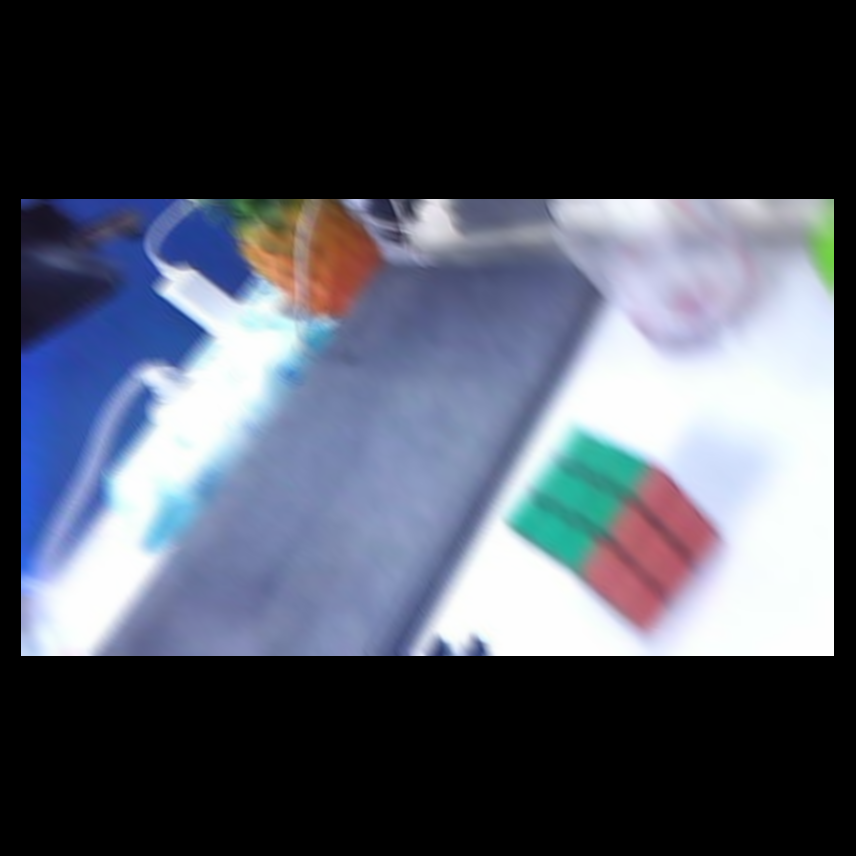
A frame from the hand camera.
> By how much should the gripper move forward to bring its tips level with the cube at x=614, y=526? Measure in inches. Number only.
6.9
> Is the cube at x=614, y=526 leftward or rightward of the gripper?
right
